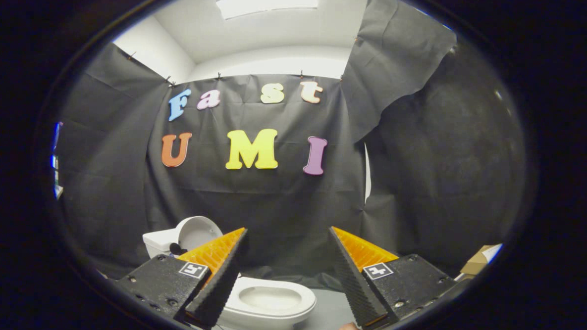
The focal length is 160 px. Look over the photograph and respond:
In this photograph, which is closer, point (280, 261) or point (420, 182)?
point (420, 182)

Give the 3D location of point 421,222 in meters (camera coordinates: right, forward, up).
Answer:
(0.507, 0.431, -0.258)

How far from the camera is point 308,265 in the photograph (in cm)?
104.9

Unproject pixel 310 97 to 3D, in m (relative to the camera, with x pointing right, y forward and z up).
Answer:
(0.142, 1.226, 0.649)

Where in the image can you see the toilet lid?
(197, 230)

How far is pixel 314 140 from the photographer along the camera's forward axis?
1.160 meters

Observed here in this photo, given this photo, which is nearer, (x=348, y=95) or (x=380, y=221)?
(x=380, y=221)

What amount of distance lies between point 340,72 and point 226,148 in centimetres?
141.7

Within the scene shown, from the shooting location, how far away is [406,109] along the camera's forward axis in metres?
0.479

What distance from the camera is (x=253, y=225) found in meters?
1.097

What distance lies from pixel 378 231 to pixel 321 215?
490 mm

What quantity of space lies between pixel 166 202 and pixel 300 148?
129.0 cm

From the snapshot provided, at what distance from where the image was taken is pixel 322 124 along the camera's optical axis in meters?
1.189

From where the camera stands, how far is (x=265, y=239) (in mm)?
1087

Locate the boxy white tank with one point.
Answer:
(159, 242)

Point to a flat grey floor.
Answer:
(330, 314)

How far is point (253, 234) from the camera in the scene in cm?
108.7

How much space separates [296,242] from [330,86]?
5.088 feet

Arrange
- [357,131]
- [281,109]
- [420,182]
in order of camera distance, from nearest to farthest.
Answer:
[420,182], [357,131], [281,109]

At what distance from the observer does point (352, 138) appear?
107.0 cm
